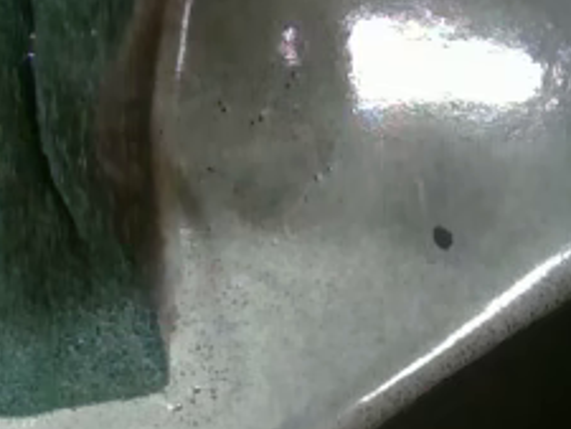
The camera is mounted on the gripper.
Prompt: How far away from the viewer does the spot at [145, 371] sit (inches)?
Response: approx. 6 inches

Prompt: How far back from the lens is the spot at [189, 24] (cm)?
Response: approx. 16 centimetres

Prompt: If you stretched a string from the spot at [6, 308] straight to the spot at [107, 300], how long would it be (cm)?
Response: approx. 2 centimetres

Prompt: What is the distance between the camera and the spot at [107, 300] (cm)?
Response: approx. 15 centimetres

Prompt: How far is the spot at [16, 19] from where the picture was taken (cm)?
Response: approx. 13 centimetres

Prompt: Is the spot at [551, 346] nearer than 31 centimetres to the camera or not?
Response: yep

